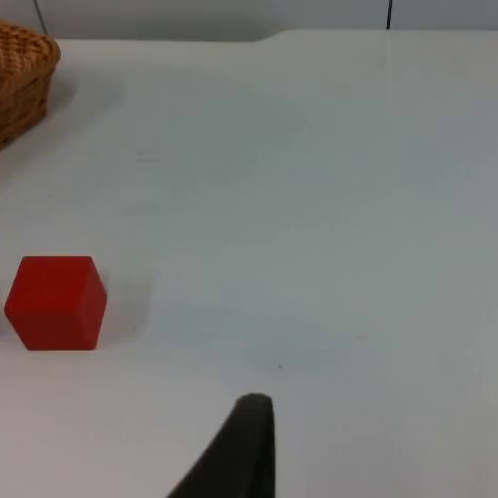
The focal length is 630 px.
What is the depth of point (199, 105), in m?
0.637
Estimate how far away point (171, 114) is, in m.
0.628
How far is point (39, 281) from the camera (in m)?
0.428
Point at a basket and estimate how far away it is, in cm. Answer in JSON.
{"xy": [14, 59], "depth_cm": 62.2}
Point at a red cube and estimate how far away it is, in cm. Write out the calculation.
Position in the image: (57, 300)
Opposite edges: (6, 302), (105, 302)
Apparent size = 105 - 6 = 99 px
True size: about 6.9 cm
Distance from the camera = focal length * true size / apparent size = 630 * 6.9 / 99 = 43.9 cm
